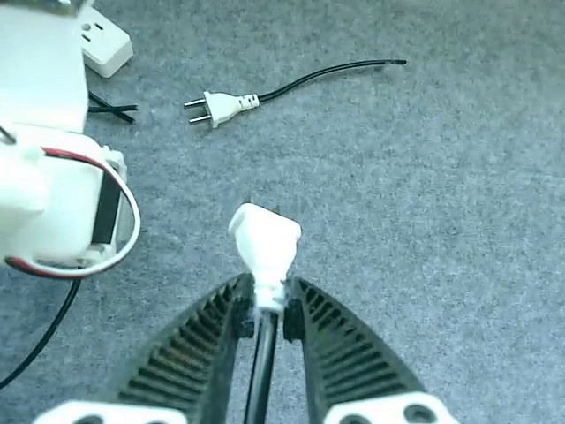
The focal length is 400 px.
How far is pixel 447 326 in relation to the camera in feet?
0.952

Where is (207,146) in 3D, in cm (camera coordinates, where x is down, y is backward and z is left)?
(-4.7, -27.8, 5.9)

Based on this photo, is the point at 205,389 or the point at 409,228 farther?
the point at 409,228

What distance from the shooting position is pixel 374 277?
0.285m

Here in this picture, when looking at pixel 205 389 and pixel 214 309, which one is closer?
pixel 205 389

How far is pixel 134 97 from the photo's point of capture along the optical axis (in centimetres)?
27.4

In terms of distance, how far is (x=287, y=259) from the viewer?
13.8cm

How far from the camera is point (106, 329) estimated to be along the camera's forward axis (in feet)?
0.801

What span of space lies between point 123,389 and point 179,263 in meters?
0.185

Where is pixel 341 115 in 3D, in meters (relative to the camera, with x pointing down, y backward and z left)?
(-0.074, -0.303, -0.037)

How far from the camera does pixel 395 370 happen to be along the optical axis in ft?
0.291

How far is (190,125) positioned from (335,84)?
115mm

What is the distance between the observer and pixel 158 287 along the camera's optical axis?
0.834ft

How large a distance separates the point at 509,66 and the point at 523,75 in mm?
15

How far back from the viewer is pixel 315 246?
280 mm

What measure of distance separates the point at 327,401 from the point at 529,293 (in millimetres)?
289

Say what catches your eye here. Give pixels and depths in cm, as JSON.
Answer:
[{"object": "plug", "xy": [265, 238], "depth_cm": 13.7}, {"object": "socket", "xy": [107, 46], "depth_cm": 25.6}]

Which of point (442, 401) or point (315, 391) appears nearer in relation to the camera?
point (315, 391)
